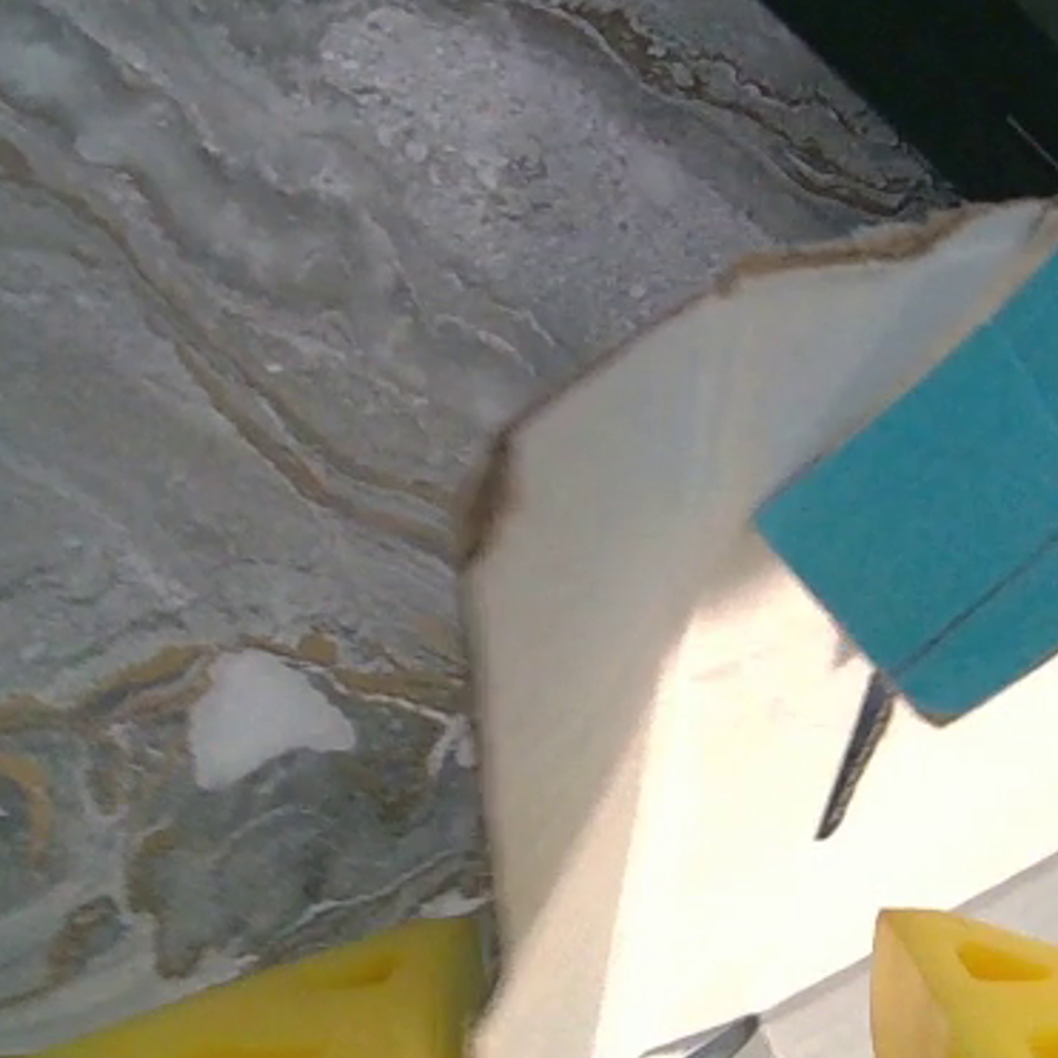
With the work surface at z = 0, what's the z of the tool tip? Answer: about 7 cm
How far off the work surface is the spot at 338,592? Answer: about 0 cm
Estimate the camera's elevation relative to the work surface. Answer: about 16 cm
